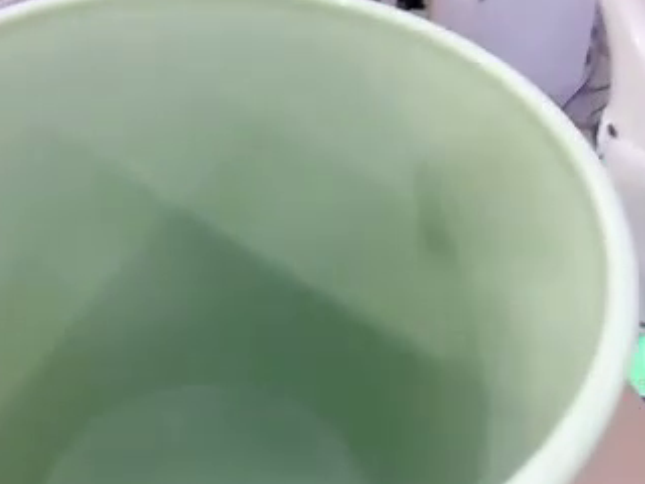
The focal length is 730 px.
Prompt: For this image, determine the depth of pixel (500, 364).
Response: 100 mm.

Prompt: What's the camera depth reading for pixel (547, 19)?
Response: 2008 mm.

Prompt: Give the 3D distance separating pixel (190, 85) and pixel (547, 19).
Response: 2109 mm.

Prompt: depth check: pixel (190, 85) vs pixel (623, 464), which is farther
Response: Pixel (623, 464).

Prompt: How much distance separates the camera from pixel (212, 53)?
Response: 111 mm.

